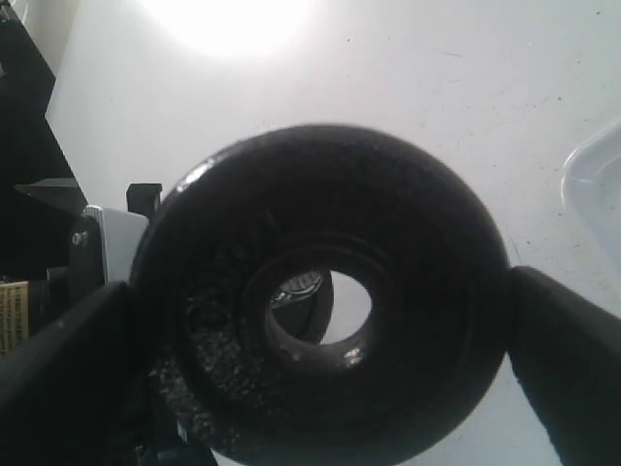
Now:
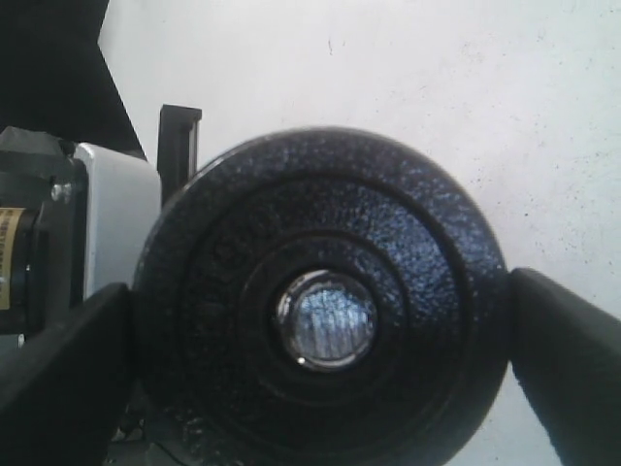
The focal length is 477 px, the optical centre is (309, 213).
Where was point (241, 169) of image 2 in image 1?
moved
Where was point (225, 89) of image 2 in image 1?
[168, 173]
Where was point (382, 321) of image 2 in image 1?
moved
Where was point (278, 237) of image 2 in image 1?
moved
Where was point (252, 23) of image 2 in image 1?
[190, 117]
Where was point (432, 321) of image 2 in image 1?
moved
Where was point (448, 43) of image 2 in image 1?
hidden
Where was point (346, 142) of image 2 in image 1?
moved
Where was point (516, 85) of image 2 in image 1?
hidden
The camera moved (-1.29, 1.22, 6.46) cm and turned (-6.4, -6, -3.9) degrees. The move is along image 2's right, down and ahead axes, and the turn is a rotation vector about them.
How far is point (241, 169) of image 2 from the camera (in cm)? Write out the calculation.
Match in image 1: it moved, so can't triangulate
Depth by eye ~ 9.6 cm
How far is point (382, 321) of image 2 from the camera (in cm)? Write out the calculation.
Match in image 1: it moved, so can't triangulate
Depth by eye ~ 9.8 cm
